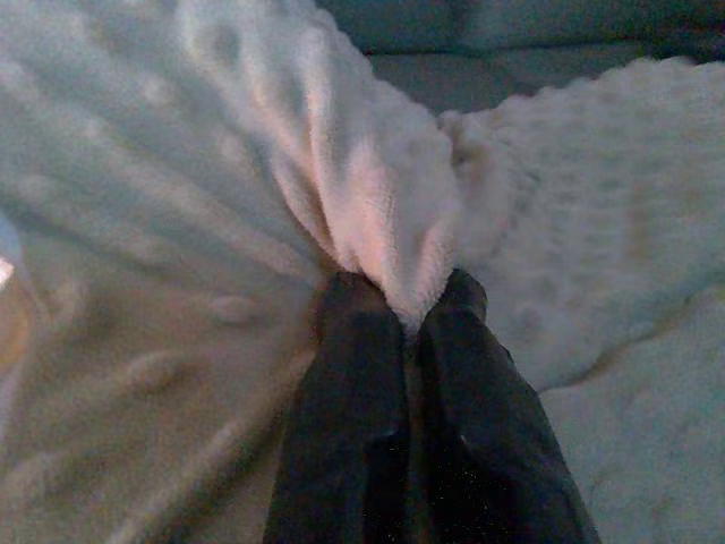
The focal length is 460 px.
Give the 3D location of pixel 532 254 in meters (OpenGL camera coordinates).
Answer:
(0.041, 0.005, -0.116)

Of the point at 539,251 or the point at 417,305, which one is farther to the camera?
the point at 539,251

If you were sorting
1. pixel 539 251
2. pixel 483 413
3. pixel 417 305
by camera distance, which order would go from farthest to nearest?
1. pixel 539 251
2. pixel 417 305
3. pixel 483 413

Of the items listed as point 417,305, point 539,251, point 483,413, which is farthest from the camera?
point 539,251

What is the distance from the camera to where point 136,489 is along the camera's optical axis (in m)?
0.066

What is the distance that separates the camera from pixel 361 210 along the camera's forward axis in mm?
91

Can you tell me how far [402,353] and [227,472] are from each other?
3.2cm

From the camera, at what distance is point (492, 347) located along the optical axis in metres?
0.071

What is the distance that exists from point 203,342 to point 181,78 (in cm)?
6.2

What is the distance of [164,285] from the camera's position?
3.47 inches

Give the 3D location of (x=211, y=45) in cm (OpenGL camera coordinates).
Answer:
(-3.6, 5.2, -10.5)

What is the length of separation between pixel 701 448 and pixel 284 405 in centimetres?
7.9

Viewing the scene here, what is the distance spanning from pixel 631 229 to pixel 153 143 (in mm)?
121

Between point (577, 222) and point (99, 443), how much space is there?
120 mm

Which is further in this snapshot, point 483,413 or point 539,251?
point 539,251

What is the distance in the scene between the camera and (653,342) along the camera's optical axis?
0.337 feet

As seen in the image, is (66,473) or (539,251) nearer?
(66,473)

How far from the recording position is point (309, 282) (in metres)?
0.097

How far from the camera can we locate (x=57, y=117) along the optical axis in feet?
0.311

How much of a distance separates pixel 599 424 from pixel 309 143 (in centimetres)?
8.2

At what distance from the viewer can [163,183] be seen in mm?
97

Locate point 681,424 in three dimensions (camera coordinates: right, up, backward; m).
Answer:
(0.061, -0.030, -0.090)

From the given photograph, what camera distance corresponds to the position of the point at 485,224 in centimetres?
11.2
